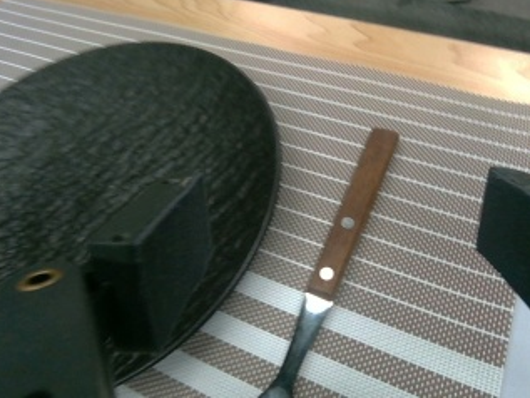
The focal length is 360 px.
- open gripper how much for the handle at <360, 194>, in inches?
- I'd say 0.6 in.
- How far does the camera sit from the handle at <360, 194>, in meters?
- Its depth is about 0.185 m.
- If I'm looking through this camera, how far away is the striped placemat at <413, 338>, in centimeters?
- Estimated at 15.9 cm.
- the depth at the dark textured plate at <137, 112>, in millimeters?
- Depth: 222 mm.
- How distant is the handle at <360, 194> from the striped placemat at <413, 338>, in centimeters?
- Roughly 7.2 cm in a straight line.
